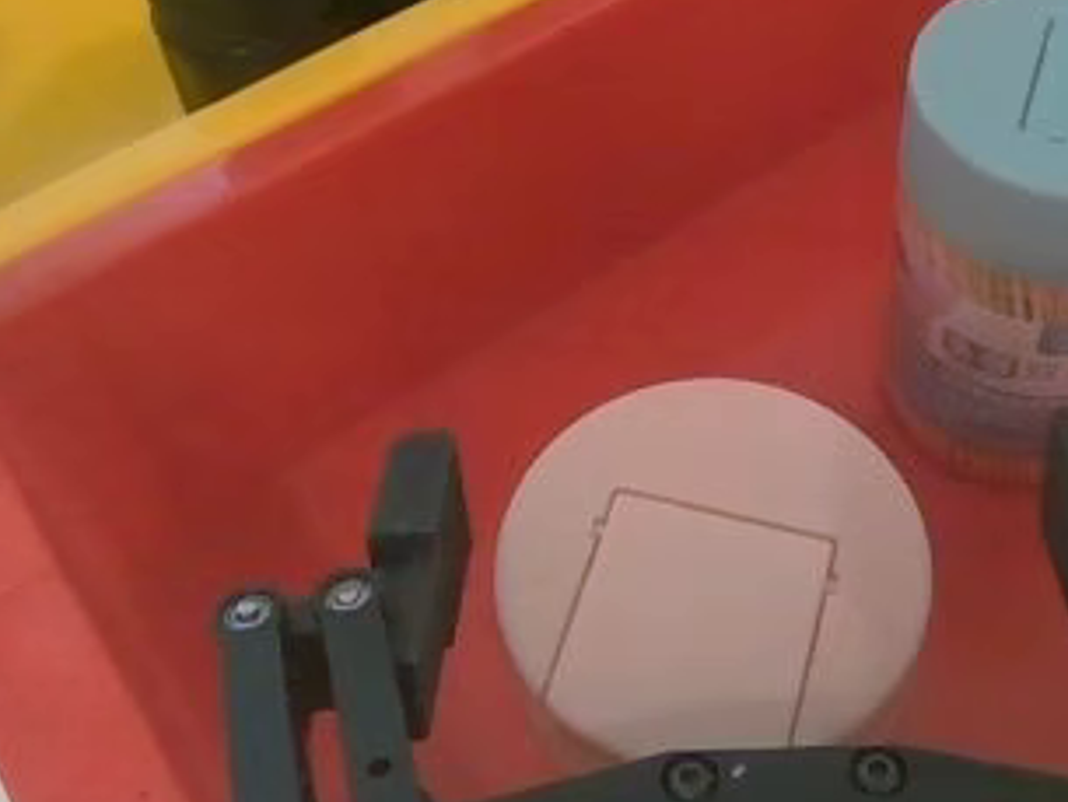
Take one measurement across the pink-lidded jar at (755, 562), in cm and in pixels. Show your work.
True span ≈ 4.9 cm
Edge pixels: (494, 577), (931, 552)
Span in the image = √((931 − 494)² + (577 − 552)²) = 438 px
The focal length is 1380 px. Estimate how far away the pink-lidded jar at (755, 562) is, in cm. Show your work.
Depth = focal length × true span / span in the image = 1380 × 4.9 / 438 = 15.4 cm
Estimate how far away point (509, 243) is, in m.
0.254
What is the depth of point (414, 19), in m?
0.232
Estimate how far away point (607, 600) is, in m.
0.151
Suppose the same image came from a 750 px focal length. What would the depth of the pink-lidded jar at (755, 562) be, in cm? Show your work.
Depth = focal length × true span / span in the image = 750 × 4.9 / 438 = 8.4 cm
